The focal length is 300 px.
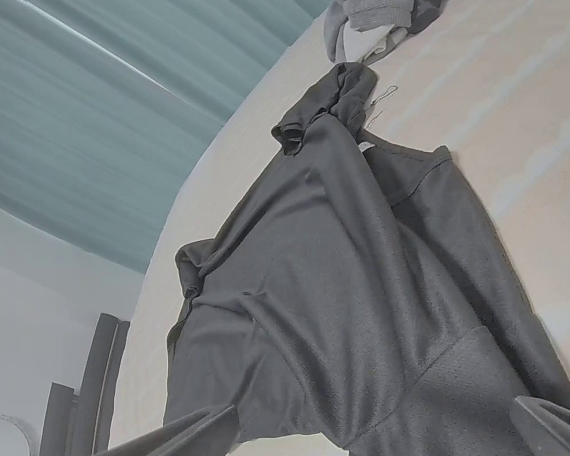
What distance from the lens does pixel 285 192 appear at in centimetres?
38.5

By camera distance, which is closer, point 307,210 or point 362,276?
point 362,276

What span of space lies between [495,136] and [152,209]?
2336 mm

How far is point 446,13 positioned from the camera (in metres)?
0.296

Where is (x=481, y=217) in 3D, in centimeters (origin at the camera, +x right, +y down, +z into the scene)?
(10.9, -0.8, 14.4)

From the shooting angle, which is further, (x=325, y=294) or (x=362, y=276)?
(x=325, y=294)

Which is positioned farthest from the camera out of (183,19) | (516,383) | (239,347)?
(183,19)

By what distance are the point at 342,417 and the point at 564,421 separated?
0.131 m

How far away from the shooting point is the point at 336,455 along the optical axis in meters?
0.154

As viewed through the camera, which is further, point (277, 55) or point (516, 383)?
point (277, 55)

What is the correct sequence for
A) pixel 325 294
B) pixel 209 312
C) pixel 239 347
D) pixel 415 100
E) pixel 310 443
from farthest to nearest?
pixel 209 312, pixel 239 347, pixel 415 100, pixel 325 294, pixel 310 443

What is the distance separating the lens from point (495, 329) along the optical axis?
0.348 ft

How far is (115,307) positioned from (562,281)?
284.4cm

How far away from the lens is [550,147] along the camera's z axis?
0.125m

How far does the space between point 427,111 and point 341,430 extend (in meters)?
0.258

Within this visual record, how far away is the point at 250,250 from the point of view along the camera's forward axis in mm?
396

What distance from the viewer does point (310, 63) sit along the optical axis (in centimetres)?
67.6

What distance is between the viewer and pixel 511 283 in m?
0.112

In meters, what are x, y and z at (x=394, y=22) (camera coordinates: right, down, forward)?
(0.120, -0.259, 0.315)

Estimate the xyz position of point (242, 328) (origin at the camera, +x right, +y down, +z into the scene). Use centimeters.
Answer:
(-4.9, 10.6, 31.9)

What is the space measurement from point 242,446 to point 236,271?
0.216 metres

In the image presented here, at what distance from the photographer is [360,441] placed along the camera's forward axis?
13.6 centimetres

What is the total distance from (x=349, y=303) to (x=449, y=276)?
0.081m
